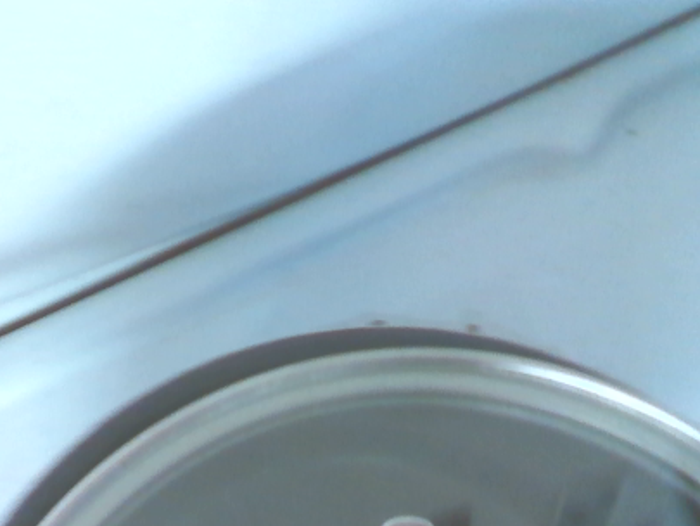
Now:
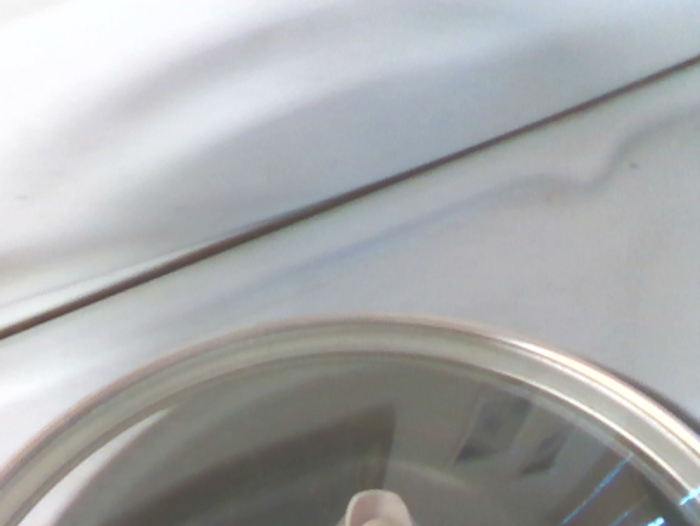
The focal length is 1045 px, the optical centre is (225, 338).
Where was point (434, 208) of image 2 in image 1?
[415, 190]
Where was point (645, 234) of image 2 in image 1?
[643, 204]
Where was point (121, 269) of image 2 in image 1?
[89, 271]
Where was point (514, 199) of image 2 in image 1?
[500, 176]
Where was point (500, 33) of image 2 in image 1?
[457, 4]
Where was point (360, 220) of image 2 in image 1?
[337, 207]
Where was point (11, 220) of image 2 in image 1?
out of view
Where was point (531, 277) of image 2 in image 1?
[521, 256]
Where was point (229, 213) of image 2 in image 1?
[193, 209]
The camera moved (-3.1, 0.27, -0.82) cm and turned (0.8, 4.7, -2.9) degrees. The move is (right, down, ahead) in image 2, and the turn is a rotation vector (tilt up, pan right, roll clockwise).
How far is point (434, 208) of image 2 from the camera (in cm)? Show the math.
In image 1: (415, 190)
Lens distortion: small
Without the rotation = (415, 190) rotated by (-0.8, -4.7, 2.9) degrees = (334, 214)
Shift in x = 334 − 434 = -100 px
Pixels from centre = 334 − 225 = 109 px
Depth = (focal length × move right − pixels from centre × move ahead) ÷ shift = (1045 × (-3.1) − 109 × (-0.82)) ÷ (-100) = (-3239.5 − (-89.38)) ÷ (-100) = -3150.12 ÷ (-100) = 31.5 cm
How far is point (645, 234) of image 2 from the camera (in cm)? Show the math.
In image 1: (643, 204)
Lens distortion: small
Without the rotation = (643, 204) rotated by (-0.8, -4.7, 2.9) degrees = (552, 241)
Shift in x = 552 − 645 = -93 px
Pixels from centre = 552 − 225 = 327 px
Depth = (focal length × move right − pixels from centre × move ahead) ÷ shift = (1045 × (-3.1) − 327 × (-0.82)) ÷ (-93) = (-3239.5 − (-268.14)) ÷ (-93) = -2971.36 ÷ (-93) = 32.0 cm
